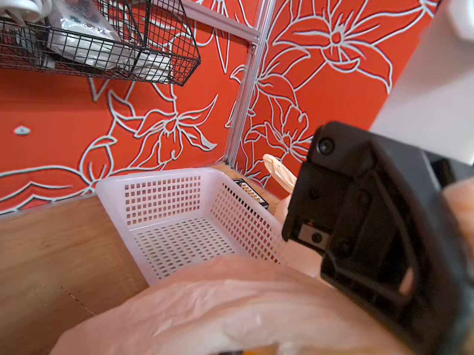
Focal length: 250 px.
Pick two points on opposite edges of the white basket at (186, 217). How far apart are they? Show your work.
Physical span ≈ 26.6 cm
Edge pixels: (119, 233), (262, 207)
Span in pixels = √((262 - 119)² + (233 - 207)²) = 145 px
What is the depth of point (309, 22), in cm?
70.0
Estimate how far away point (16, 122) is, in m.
0.416
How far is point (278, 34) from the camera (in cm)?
75.6
